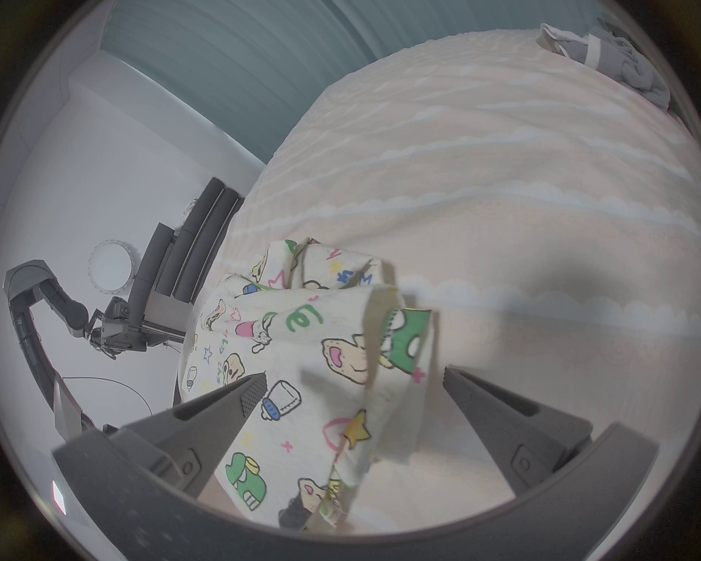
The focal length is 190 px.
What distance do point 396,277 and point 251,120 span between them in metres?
2.172

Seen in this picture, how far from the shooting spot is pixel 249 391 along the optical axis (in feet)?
0.237

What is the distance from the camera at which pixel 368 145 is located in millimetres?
220

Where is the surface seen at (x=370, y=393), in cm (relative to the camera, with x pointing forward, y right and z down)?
(8.7, 1.0, 5.7)

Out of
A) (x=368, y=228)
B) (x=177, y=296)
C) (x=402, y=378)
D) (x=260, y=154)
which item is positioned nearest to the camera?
(x=402, y=378)

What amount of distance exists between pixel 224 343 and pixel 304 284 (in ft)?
0.370

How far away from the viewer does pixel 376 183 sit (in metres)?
0.180

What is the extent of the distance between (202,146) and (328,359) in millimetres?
2318

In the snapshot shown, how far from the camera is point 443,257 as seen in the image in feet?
0.375

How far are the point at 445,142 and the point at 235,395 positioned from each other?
0.245 metres

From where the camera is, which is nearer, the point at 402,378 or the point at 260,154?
the point at 402,378

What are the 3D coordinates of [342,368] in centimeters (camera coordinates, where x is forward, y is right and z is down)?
(9.3, -0.4, 4.6)

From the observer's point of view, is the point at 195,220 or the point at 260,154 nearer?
the point at 195,220

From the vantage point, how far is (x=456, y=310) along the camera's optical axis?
99 millimetres

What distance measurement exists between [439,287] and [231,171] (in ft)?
7.471

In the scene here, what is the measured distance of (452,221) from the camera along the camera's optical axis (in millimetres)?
119

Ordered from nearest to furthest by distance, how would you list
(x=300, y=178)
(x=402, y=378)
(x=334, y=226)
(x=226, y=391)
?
(x=226, y=391) → (x=402, y=378) → (x=334, y=226) → (x=300, y=178)

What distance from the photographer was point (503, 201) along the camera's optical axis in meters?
0.101

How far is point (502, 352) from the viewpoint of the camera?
0.077 meters

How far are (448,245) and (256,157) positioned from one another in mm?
2453

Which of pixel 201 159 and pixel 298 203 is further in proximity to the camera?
pixel 201 159

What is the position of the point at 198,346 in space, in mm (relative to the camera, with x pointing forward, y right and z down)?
(201, -202, 87)

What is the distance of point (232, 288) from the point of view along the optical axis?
0.168 meters
